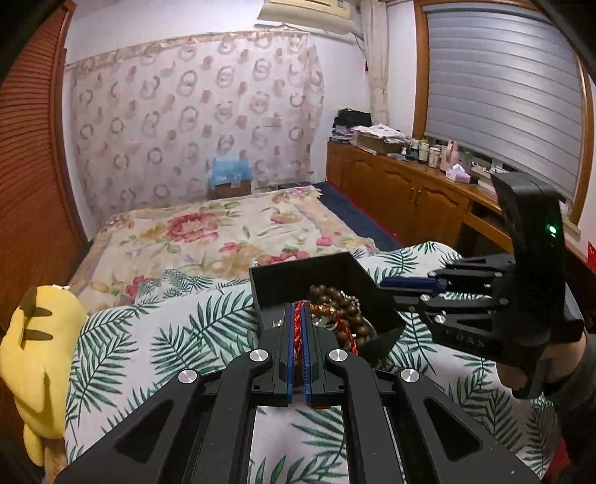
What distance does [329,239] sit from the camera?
0.950 meters

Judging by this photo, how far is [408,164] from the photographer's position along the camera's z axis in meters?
1.401

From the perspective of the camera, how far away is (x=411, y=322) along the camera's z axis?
26.1 centimetres

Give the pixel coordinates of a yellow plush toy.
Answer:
(41,335)

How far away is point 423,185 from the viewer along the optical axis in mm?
1274

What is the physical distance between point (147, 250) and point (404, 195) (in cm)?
156.5

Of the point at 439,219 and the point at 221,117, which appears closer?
the point at 439,219

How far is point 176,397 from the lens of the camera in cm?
5.1

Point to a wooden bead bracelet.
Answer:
[335,298]

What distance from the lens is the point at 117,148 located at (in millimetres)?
1300

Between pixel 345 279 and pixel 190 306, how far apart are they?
20.5 centimetres

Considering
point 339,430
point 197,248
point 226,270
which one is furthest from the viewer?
point 197,248

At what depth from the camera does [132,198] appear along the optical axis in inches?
62.38

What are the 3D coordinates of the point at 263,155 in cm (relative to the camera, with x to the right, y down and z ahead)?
(-31.2, -89.0, 192.5)

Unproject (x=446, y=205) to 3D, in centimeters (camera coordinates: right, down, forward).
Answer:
(89.3, -28.6, 114.2)

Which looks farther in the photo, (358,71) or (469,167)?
(358,71)

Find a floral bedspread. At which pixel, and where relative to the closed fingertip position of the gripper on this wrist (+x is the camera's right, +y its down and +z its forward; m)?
(224, 231), offset (-0.335, -0.135, 0.875)

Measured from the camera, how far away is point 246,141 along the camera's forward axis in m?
1.816

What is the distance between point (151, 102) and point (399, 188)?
2048mm

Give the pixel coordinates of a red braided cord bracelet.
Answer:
(298, 328)

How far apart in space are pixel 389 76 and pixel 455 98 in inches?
27.87
